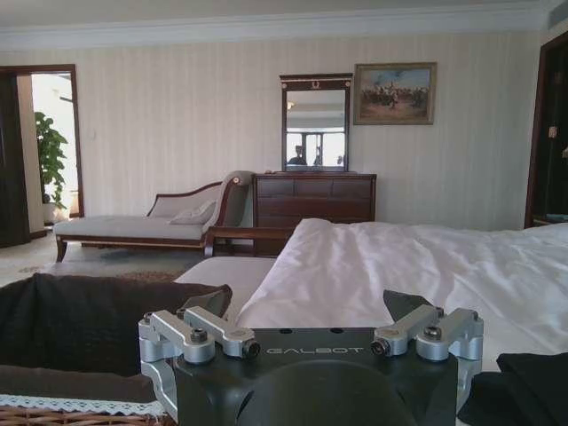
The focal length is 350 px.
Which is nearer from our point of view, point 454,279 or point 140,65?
point 454,279

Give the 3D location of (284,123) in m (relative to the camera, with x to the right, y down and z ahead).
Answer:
(-0.010, -0.985, 3.668)

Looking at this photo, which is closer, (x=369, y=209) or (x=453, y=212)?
(x=369, y=209)

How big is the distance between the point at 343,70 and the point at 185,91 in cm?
170.6

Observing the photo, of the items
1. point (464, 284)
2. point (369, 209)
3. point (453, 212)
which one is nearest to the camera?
point (464, 284)

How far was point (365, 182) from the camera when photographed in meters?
3.234

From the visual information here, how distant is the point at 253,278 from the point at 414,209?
268.9cm

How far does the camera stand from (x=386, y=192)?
3698 millimetres

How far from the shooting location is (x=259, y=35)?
143.10 inches

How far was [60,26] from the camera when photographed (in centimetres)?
382.1

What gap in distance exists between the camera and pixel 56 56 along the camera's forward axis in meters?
3.869

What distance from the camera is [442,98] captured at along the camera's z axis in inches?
138.54

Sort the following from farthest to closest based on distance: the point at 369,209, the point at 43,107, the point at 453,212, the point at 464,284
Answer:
the point at 43,107, the point at 453,212, the point at 369,209, the point at 464,284

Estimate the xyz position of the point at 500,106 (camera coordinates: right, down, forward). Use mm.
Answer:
(2143, -1114, 3458)

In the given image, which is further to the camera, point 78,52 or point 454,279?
point 78,52

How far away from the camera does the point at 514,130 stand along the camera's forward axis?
136.45 inches

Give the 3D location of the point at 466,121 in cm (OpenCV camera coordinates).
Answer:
(182.6, -97.8, 351.7)

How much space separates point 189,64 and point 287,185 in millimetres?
1761

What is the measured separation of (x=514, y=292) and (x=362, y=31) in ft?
11.291

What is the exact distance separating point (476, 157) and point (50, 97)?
4.860 meters

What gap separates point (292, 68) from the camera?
364.6cm

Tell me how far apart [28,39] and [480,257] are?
4.920 m

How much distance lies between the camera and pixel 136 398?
0.368 m
